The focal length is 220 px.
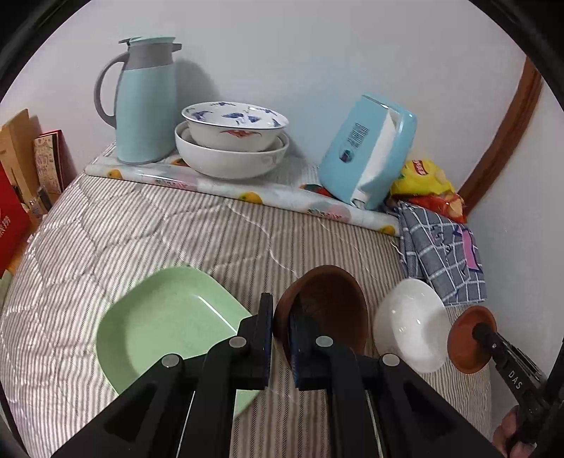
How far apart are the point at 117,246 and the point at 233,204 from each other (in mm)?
180

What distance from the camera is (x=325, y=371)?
66mm

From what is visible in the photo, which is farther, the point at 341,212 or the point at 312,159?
the point at 312,159

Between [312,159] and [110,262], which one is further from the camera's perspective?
[312,159]

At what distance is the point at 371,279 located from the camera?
298mm

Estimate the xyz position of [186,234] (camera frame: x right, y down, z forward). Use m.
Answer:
(-0.121, -0.013, 0.264)

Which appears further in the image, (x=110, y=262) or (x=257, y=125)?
(x=257, y=125)

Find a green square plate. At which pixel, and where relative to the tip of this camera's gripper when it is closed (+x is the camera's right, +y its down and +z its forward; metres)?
(165, 324), offset (-0.108, 0.042, 0.047)

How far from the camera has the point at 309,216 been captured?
1.125 ft

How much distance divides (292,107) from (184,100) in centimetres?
23.1

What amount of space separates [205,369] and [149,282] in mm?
150

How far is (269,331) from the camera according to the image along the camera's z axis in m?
0.085

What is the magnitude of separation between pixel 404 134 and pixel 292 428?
0.379 m

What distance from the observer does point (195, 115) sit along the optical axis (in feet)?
1.027

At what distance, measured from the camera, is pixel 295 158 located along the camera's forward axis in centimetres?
45.4

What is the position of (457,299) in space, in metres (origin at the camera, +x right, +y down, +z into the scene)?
(0.359, 0.110, 0.316)

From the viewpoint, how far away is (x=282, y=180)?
388mm

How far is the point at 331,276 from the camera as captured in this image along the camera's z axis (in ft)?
0.406

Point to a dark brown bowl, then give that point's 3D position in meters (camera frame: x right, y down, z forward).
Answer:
(331, 303), at (0.033, 0.037, 0.130)

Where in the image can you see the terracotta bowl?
[467,344]

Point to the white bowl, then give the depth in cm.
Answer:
(411, 324), 23.9 cm

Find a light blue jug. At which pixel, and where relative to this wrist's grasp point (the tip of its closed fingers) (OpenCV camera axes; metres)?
(144, 102), offset (-0.217, -0.265, 0.113)
